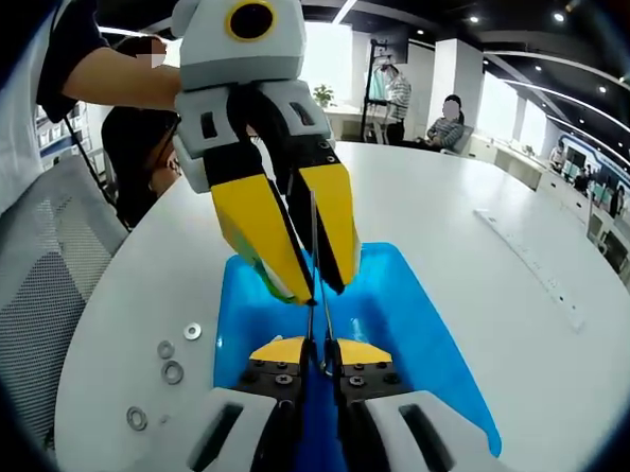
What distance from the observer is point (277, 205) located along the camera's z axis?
0.246 feet

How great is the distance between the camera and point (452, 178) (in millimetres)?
479

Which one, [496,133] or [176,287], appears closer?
[176,287]

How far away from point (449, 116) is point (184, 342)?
258.8cm

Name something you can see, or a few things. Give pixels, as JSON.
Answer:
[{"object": "tweezers", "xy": [328, 318]}]

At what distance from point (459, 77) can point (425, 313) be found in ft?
14.816

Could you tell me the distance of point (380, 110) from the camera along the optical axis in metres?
1.824

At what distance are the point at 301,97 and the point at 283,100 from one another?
0.012 meters

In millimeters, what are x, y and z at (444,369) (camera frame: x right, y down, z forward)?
(70, 73, 91)

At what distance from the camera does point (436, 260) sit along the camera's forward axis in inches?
8.94

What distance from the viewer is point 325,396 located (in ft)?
0.375

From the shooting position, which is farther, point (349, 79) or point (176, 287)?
point (349, 79)

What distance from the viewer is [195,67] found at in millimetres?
83

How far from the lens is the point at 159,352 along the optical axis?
125 millimetres

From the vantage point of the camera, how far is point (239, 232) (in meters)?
0.071

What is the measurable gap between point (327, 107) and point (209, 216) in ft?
9.643

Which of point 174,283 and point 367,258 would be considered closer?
point 367,258

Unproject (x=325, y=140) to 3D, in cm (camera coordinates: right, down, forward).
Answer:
(0.4, -4.4, 9.7)
